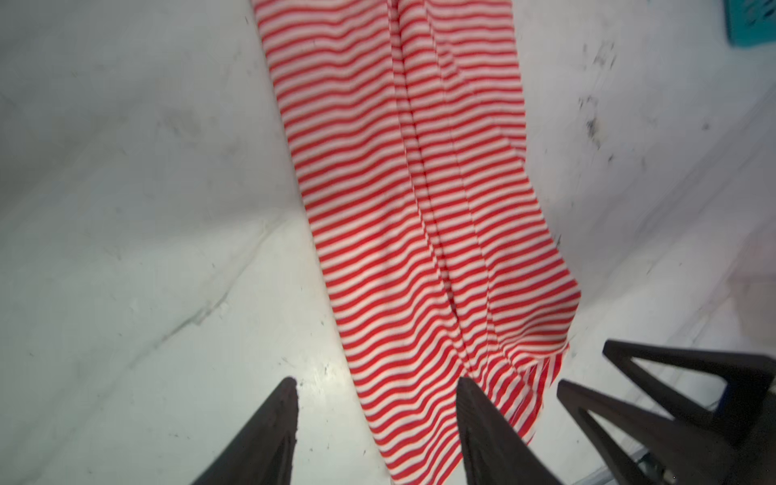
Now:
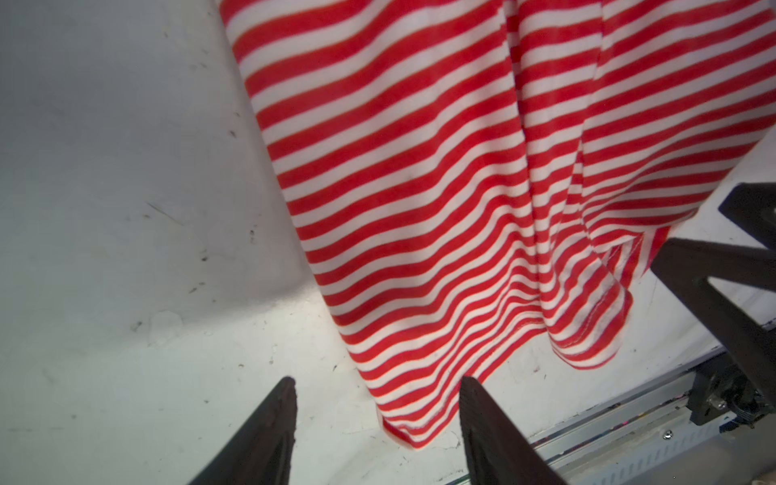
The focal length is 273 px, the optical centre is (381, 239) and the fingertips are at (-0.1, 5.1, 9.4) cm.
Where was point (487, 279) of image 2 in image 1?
[445, 383]
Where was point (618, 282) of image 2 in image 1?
[534, 390]
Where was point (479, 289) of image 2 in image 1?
[442, 389]
